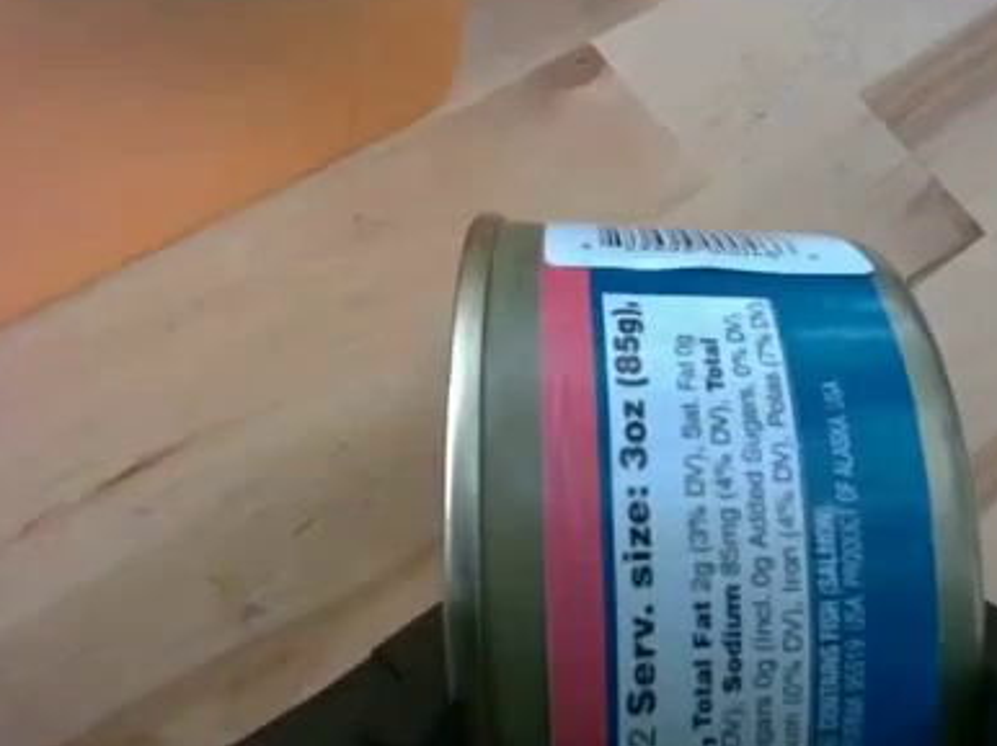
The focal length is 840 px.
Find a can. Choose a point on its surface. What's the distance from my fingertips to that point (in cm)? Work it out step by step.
Where the fingertips would meet: at (702, 579), depth ≈ 11.0 cm
Can: at (716, 605), depth ≈ 6.7 cm
Ahead = object depth − fingertip depth = 6.7 − 11.0 = -4.3 cm
Right of the fingertips ≈ -0.3 cm
Down from the fingertips ≈ -0.5 cm
Straight-line distance = √(ahead² + right² + down²) = √((-4.3)² + (-0.3)² + (-0.5)²) = 4.3 cm
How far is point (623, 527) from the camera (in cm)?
6.7
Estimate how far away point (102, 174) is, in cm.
13.9
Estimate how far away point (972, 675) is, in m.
0.07
